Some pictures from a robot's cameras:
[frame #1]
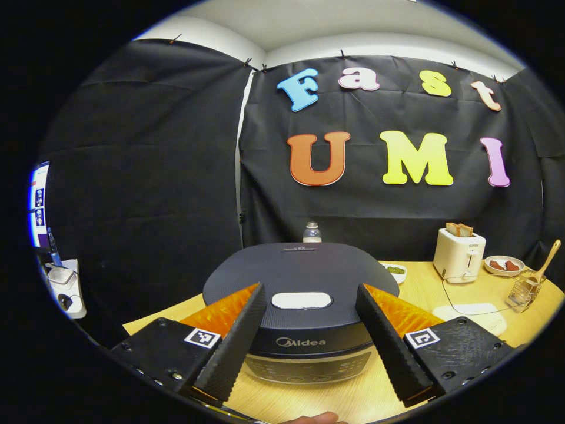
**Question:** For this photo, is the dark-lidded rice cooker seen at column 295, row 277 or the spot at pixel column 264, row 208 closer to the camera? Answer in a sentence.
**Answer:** I'd say the dark-lidded rice cooker seen at column 295, row 277.

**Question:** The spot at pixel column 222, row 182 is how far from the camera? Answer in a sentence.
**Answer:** The depth is 92.3 cm.

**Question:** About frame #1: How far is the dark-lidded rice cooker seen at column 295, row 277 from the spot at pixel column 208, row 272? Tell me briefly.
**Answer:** 83.3 cm or so.

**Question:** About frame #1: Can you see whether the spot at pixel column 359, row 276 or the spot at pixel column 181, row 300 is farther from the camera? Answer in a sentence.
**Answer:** The spot at pixel column 181, row 300, it's more distant.

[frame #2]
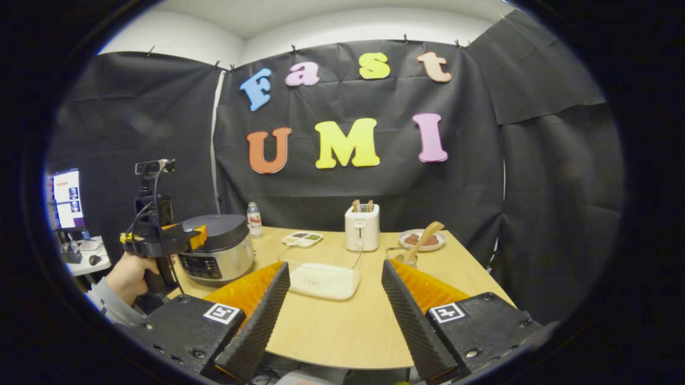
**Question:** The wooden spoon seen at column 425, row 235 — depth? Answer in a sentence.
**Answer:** I'd estimate 46.6 cm.

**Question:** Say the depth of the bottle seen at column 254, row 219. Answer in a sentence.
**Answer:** The depth is 87.3 cm.

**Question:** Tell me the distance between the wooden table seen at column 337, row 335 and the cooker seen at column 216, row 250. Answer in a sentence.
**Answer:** That's roughly 37.9 cm.

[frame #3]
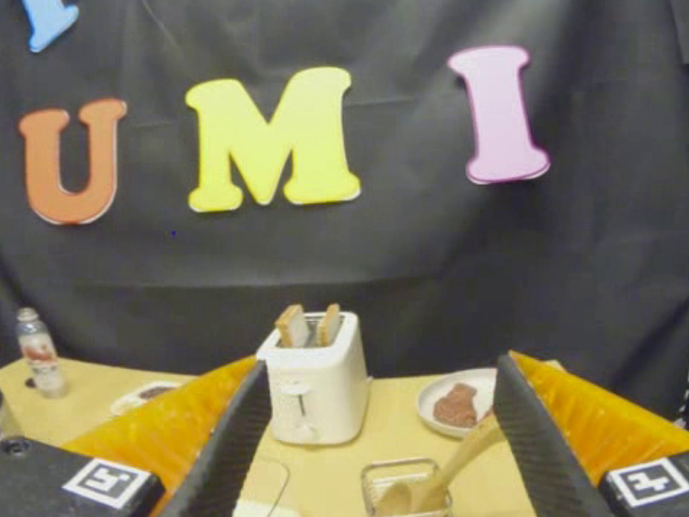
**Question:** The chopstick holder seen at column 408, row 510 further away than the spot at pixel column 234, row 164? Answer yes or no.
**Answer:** No

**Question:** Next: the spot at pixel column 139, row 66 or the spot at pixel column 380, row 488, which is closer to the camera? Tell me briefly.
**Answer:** Should be the spot at pixel column 380, row 488.

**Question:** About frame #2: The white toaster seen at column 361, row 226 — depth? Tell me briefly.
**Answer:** Estimated at 72.2 cm.

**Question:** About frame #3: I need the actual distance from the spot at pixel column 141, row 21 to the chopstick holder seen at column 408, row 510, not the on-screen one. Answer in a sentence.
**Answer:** The distance is about 116.5 cm.

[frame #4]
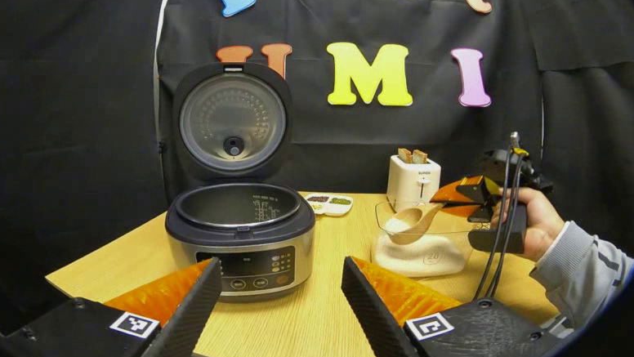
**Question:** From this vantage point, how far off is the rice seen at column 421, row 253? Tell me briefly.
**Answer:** Somewhere near 40.8 cm.

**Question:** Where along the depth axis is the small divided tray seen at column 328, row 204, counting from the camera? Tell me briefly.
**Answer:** Estimated at 76.2 cm.

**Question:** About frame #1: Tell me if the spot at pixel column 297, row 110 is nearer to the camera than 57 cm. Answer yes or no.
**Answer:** No

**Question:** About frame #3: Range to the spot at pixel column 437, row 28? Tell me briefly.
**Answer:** Roughly 85.8 cm from the viewpoint.

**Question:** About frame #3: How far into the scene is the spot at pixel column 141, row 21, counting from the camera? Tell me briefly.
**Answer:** About 89.6 cm from the camera.

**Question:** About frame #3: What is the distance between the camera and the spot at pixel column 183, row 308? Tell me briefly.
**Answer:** Roughly 98.0 cm from the viewpoint.

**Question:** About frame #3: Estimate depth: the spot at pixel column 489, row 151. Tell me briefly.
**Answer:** Approximately 86.5 cm.

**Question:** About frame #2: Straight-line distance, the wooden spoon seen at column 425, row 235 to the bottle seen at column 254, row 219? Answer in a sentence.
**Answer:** The distance is about 76.4 cm.

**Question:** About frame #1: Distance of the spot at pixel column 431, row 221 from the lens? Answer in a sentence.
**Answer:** I'd estimate 59.8 cm.

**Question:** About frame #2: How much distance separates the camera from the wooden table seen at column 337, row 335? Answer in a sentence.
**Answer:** It's about 29.2 cm away.

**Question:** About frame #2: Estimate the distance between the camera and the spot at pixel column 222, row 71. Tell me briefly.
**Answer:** About 103.7 cm from the camera.

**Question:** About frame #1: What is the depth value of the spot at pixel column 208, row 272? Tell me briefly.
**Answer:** Approximately 86.9 cm.

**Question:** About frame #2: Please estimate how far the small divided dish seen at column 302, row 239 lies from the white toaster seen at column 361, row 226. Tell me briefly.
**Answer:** About 31.0 cm apart.

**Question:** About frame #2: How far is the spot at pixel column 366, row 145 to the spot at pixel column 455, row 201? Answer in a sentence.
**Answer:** I'd say 61.8 cm.

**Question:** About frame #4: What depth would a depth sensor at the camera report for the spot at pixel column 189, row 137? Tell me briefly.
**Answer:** 42.6 cm, roughly.

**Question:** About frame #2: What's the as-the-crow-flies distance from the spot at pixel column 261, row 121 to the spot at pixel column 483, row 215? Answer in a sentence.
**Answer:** It's about 154.8 cm.

